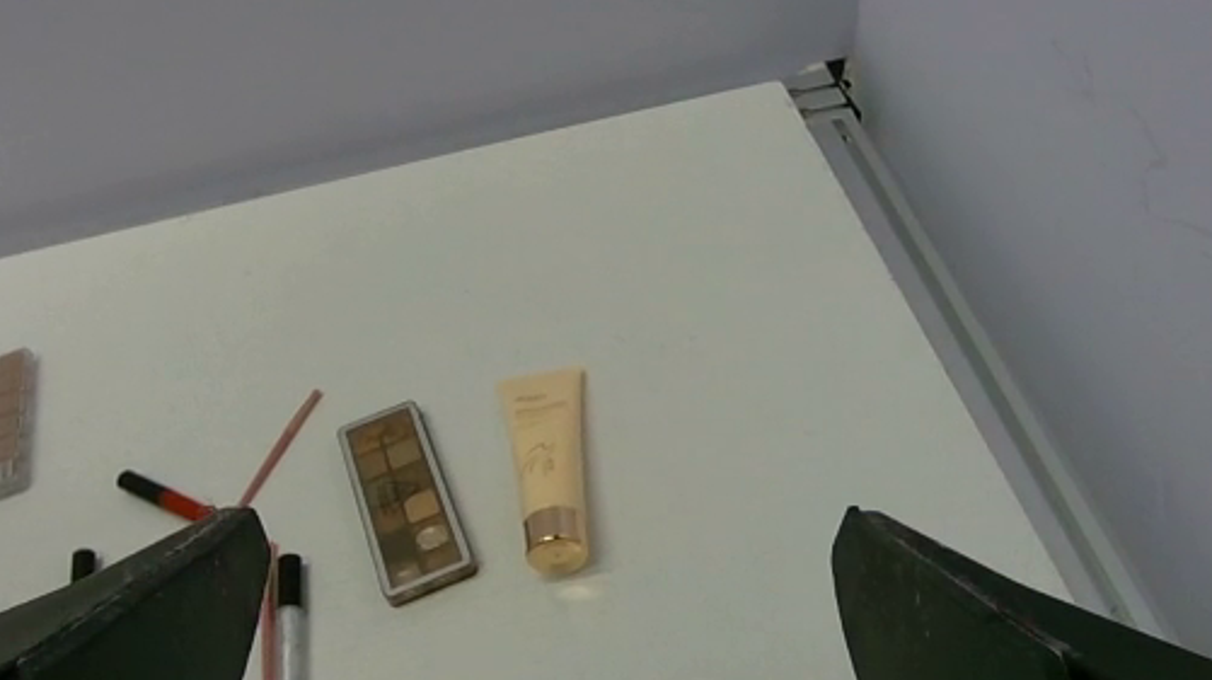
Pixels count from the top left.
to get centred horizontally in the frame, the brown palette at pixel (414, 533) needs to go right.
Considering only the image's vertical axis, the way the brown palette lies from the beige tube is down.
